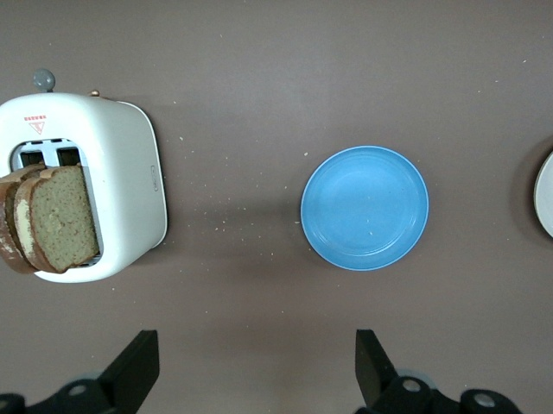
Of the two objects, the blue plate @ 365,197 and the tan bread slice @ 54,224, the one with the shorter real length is the tan bread slice.
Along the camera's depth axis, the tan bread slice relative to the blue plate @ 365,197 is closer.
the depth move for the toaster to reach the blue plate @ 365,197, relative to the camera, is farther
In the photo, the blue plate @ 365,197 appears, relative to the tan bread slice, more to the right.
